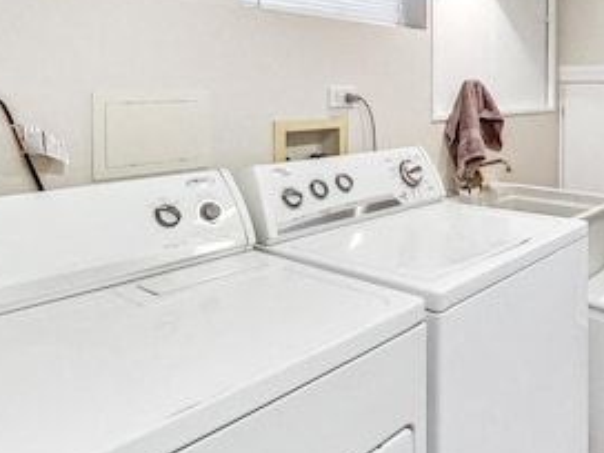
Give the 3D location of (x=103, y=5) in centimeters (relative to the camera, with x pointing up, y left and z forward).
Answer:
(57, 48, 165)

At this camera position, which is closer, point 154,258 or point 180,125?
point 154,258

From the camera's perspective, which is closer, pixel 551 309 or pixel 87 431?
pixel 87 431

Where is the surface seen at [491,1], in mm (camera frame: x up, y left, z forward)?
(1091, -906, 2665)

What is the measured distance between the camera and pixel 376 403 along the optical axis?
1.08m

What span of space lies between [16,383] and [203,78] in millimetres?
1054

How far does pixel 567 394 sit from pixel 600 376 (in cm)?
54

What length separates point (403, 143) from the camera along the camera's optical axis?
7.75 feet

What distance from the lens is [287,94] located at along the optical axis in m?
2.01

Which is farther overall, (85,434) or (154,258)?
(154,258)

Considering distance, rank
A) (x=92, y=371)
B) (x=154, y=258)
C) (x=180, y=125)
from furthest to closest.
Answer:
1. (x=180, y=125)
2. (x=154, y=258)
3. (x=92, y=371)

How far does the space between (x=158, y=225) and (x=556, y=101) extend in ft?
8.22

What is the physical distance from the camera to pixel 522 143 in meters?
2.98

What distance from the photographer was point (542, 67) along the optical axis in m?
3.07

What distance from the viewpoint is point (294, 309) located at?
1173 mm

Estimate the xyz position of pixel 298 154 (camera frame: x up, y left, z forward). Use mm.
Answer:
(252, -4, 2089)

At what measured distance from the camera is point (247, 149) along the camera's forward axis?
77.0 inches

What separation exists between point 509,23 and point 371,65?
105 cm

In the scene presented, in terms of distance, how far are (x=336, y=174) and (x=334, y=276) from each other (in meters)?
0.59

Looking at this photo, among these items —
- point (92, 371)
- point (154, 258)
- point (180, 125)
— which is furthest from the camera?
point (180, 125)

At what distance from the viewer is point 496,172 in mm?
2743

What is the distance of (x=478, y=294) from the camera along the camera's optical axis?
1.24 metres

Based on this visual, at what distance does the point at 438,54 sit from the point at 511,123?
706 mm
